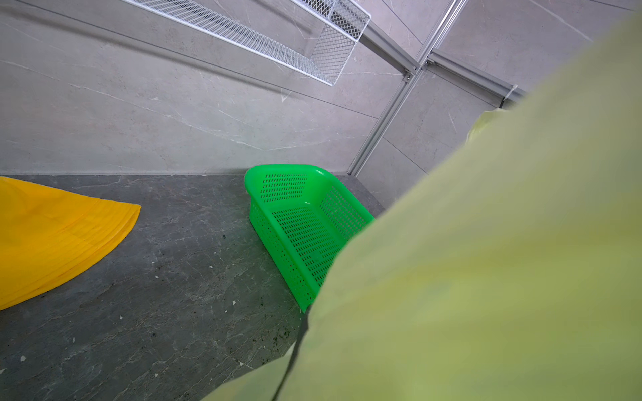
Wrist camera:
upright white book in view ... N
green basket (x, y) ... <306, 222>
